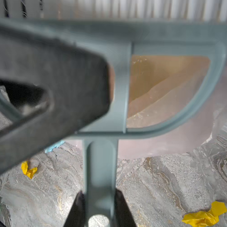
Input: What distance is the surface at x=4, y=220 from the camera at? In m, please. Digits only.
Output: 0.427
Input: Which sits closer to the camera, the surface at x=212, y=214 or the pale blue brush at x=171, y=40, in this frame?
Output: pale blue brush at x=171, y=40
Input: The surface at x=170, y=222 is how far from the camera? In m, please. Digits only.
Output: 0.353
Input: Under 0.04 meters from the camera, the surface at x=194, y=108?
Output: no
